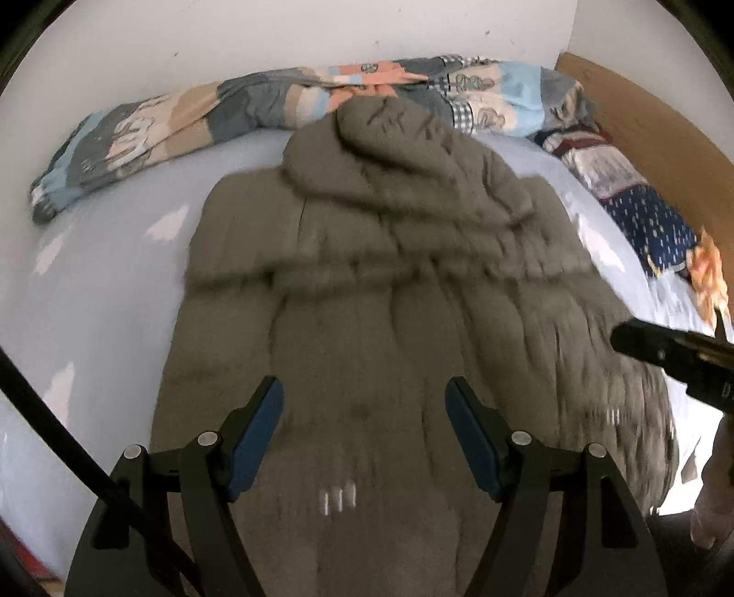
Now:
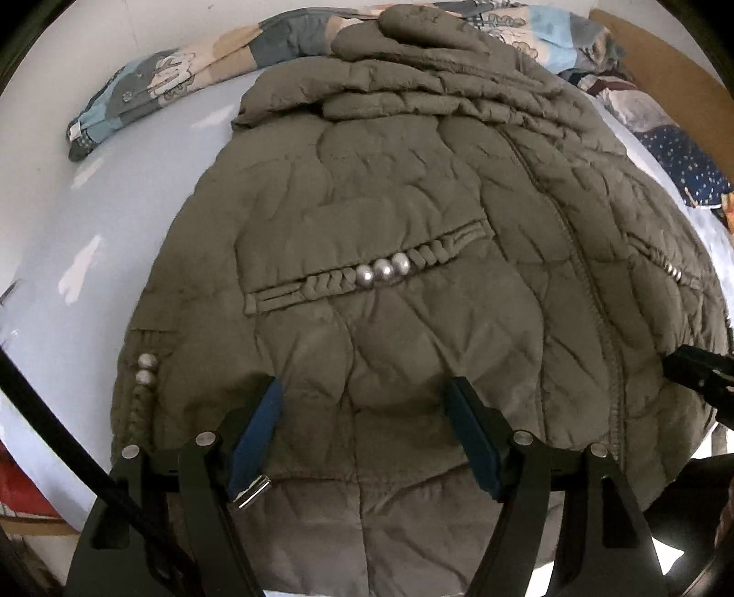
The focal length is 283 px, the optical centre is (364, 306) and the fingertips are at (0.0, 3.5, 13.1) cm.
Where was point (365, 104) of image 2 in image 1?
[315, 281]
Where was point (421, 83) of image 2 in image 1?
[375, 249]
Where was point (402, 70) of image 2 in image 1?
[355, 232]
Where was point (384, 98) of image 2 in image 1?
[335, 272]
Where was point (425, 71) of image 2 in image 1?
[380, 223]
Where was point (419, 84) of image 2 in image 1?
[372, 250]
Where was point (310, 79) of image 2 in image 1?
[257, 250]
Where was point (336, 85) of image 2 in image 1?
[285, 257]
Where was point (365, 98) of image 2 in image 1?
[315, 272]
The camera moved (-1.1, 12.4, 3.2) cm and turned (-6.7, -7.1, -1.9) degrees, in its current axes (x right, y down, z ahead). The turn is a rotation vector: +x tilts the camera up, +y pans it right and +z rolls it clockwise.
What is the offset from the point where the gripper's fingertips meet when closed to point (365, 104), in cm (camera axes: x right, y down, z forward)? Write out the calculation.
Match in image 1: (315, 281)
Lens distortion: too large to triangulate
Depth by eye ~ 19.9 cm
Right of the camera ~ 0.1 cm
Down from the camera ~ -17.5 cm
Offset = (right, down, depth) - fingertips = (0.1, -17.5, 19.9) - (0.0, 3.5, 13.1) = (0.1, -21.0, 6.8) cm
Is that point where the fingertips would close? no
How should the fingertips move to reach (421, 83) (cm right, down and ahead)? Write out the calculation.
Match in image 1: (375, 249)
Lens distortion: too large to triangulate
Depth by eye ~ 18.8 cm
Right of the camera ~ 5.0 cm
Down from the camera ~ -19.6 cm
Offset = (right, down, depth) - fingertips = (5.0, -19.6, 18.8) - (0.0, 3.5, 13.1) = (5.0, -23.1, 5.7) cm
Is that point where the fingertips would close? no
